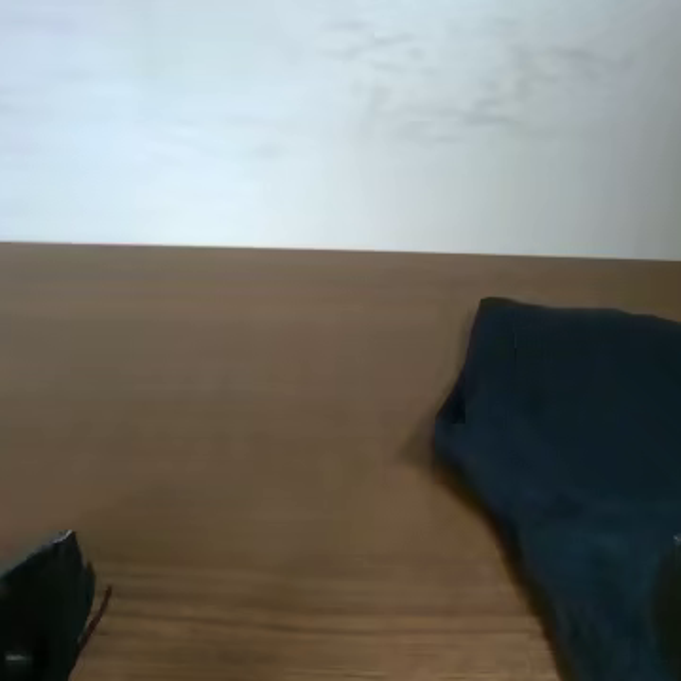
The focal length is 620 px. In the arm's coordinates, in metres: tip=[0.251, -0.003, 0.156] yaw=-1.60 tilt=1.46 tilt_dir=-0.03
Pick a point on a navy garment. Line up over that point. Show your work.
Navy garment: at (636, 428)
Spot straight below the gripper: below the picture
Gap right in the picture ≈ 0.168 m
Gap up in the picture ≈ 0.234 m
Picture right, in the arm's axes = (cos(yaw), sin(yaw)) = (cos(-1.60), sin(-1.60)) = (-0.029, -1.000)
Picture up, in the arm's axes = (-sin(yaw), cos(yaw)) = (1.000, -0.029)
Move = gap right × picture right + gap up × picture up = 0.168 × (-0.029, -1.000) + 0.234 × (1.000, -0.029) = (0.229, -0.175) m
Goal = tip + move = (0.251, -0.003) + (0.229, -0.175) = (0.480, -0.178) m
Length of the move = √(0.229² + (-0.175)²) = 0.288 m
Already lined up (within 0.02 m)? 0.288 ≥ 0.02, so no
